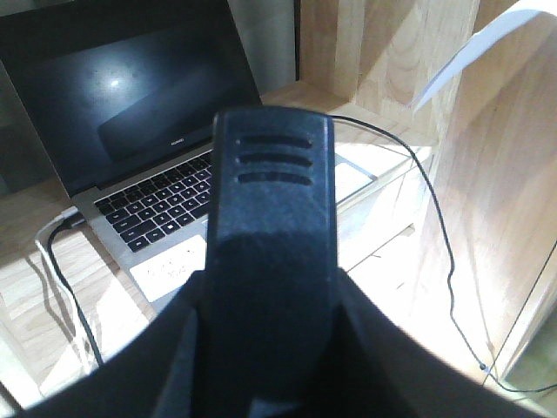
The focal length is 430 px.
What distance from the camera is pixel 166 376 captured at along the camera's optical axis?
6.5cm

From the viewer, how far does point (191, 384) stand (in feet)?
0.220

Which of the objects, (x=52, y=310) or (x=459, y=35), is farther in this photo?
(x=459, y=35)

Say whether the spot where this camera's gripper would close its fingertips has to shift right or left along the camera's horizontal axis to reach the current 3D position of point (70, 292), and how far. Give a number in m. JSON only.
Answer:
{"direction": "left", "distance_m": 0.190}

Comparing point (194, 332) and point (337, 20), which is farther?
point (337, 20)

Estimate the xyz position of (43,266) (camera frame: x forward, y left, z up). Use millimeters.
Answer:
(477, 245, -83)

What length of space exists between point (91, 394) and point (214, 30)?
623 mm

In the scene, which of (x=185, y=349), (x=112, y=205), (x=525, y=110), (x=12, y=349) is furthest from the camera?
(x=525, y=110)

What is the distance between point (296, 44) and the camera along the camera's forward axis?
80.0 cm

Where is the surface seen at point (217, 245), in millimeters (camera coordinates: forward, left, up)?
(90, 11, -12)

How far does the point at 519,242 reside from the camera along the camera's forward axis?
0.757m

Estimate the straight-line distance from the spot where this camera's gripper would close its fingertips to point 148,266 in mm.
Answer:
358

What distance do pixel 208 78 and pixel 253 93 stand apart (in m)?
0.080

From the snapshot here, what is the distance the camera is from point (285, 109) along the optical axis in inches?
4.00

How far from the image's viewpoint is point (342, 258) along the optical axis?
0.614 metres

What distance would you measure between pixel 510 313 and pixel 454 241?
171 mm

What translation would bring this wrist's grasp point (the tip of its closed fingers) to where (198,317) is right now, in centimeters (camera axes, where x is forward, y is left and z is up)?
(-3.3, 1.4, 0.4)

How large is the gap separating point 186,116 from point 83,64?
145mm

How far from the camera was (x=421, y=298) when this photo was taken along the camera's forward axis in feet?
3.318

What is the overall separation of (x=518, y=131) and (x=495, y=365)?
0.554m

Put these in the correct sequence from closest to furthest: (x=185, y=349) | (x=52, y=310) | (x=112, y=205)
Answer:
(x=185, y=349), (x=52, y=310), (x=112, y=205)

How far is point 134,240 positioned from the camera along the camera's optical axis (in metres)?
0.481

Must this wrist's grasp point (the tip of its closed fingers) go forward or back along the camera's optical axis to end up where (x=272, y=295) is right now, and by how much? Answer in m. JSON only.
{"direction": "back", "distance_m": 0.034}

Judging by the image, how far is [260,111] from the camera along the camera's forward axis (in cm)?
10.1

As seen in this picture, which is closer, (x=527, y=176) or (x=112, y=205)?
(x=112, y=205)

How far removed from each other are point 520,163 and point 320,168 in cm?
71.0

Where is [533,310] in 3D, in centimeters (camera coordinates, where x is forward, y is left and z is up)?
(81.0, -49.2, -22.4)
